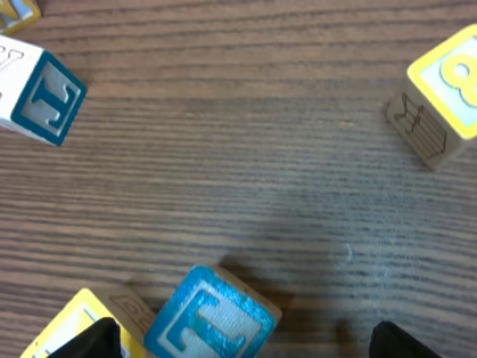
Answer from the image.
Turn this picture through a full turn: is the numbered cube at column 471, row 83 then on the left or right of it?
Right
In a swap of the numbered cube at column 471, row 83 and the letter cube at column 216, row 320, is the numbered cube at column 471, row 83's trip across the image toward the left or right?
Left
